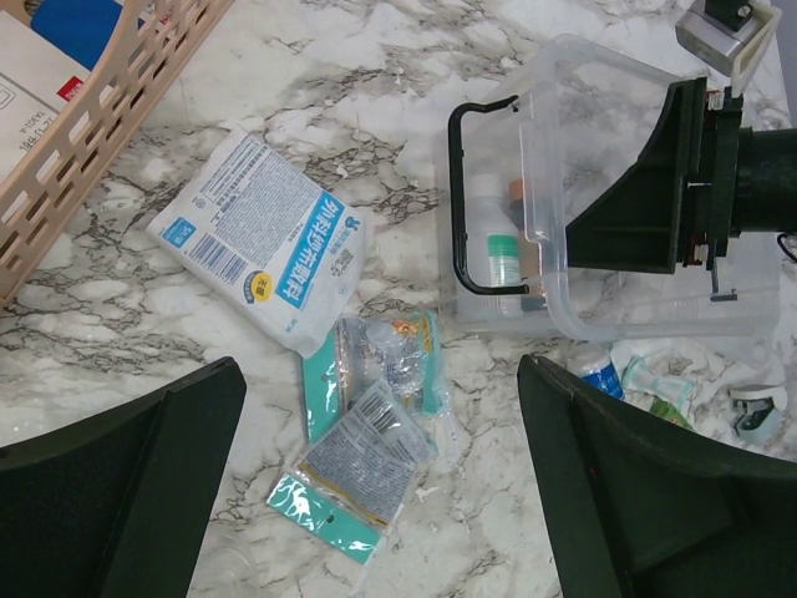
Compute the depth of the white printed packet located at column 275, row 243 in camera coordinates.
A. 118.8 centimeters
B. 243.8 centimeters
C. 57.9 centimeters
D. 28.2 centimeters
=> D
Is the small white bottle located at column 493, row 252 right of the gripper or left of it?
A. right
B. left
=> A
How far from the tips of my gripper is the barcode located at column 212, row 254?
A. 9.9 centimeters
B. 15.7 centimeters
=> B
